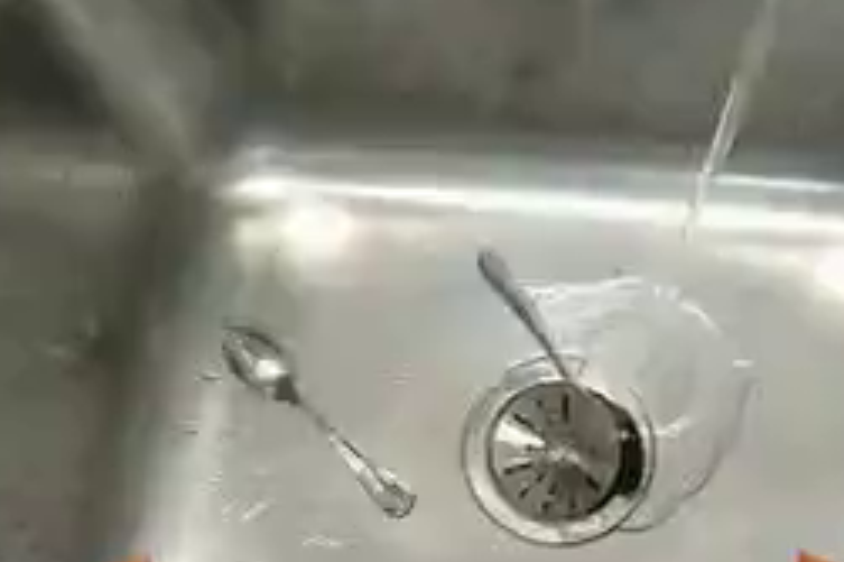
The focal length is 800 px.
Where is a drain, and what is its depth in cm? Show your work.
Position in the image: (559, 459)
Opposite edges: (469, 418), (637, 503)
Size in the image = sqrt((637 - 469)^2 + (503 - 418)^2) = 188 px
True size ≈ 11.2 cm
Depth = focal length * true size / size in the image = 800 * 11.2 / 188 = 47.7 cm
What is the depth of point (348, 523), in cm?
47.8
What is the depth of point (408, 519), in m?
0.476
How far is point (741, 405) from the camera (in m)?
0.472
